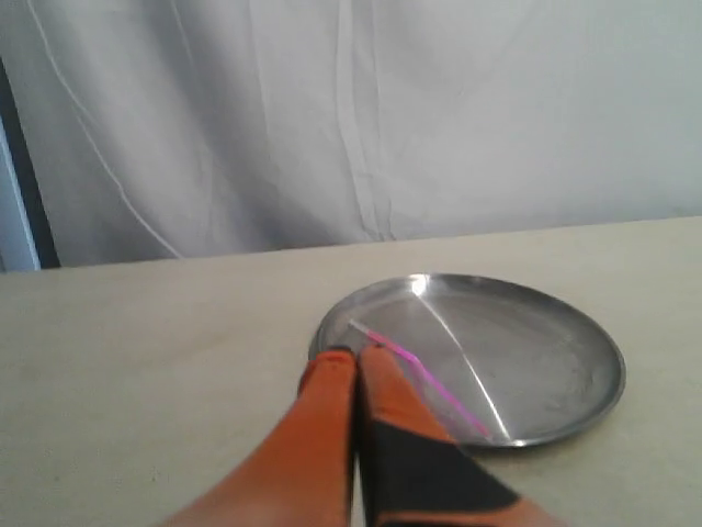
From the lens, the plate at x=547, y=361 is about 46.3 centimeters away.
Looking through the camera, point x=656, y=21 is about 67.5 centimeters away.
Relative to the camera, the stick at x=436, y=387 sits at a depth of 43.1 centimeters.
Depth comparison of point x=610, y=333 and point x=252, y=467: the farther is point x=610, y=333.
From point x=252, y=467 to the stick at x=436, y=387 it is 37.9 centimeters.
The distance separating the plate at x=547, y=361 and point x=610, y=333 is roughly 8.8 centimeters.
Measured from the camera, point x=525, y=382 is 43.7 centimeters away.
